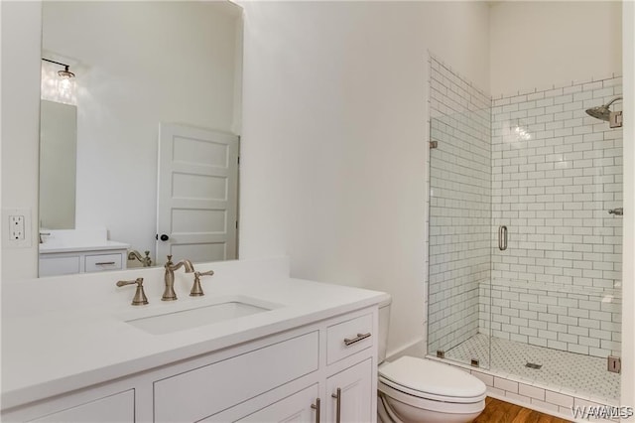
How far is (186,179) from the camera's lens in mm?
1495

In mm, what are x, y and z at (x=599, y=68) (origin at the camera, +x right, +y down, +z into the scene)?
(2334, -1186, 3215)

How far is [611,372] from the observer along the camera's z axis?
7.96 ft

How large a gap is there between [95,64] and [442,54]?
2452mm

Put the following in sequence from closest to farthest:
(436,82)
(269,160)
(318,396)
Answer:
(318,396), (269,160), (436,82)

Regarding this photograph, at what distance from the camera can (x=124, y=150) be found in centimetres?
134

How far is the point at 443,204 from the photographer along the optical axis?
2.87 meters

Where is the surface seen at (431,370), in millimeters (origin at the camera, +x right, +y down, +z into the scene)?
(540, 757, 1849)

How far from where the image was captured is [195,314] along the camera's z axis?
4.31ft

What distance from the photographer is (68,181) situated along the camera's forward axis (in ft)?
3.91

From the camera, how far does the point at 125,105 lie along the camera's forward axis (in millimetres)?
1338

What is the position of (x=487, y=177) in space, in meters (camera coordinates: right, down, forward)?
(1.54, -0.31, 3.51)

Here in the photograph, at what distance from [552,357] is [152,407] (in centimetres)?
300

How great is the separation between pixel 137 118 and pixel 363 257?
1.34 metres

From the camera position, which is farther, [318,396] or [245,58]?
[245,58]

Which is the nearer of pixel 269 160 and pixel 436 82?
pixel 269 160

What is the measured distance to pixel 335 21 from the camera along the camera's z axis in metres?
2.05

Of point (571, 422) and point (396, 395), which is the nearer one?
point (396, 395)

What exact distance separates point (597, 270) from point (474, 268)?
88cm

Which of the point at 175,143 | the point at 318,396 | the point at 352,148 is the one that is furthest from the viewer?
the point at 352,148

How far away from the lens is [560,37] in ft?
11.2

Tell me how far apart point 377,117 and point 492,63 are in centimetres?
219

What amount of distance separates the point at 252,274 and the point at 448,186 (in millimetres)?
1898
